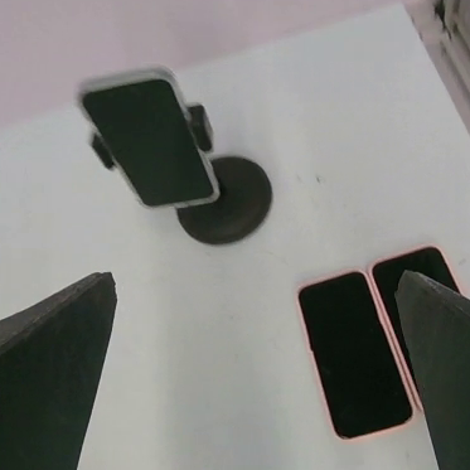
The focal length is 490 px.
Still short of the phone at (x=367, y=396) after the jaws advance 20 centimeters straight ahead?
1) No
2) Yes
1)
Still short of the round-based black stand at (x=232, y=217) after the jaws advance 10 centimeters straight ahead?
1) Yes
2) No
1)
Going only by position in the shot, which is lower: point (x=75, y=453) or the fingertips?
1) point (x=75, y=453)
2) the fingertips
1)
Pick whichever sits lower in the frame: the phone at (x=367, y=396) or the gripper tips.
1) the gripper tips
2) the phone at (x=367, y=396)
2)
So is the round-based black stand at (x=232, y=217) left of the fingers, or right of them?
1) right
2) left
2)
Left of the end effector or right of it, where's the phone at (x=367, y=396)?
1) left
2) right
2)
